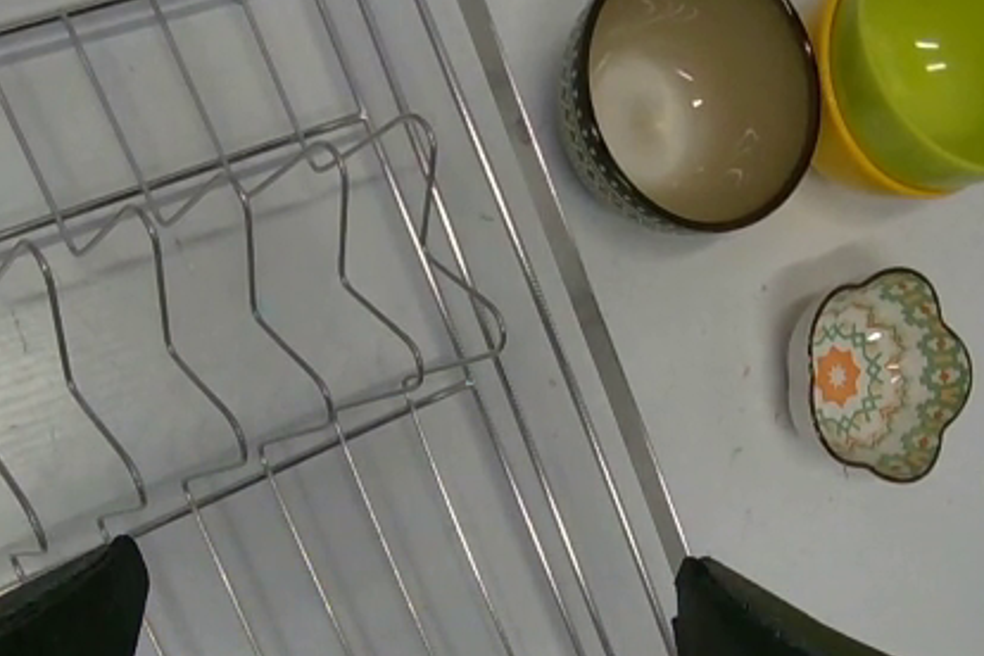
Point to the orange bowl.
(852, 143)
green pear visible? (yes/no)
no
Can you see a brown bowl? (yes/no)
yes
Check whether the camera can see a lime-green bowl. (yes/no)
yes
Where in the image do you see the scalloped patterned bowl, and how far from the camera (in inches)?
(890, 374), 18.3 inches
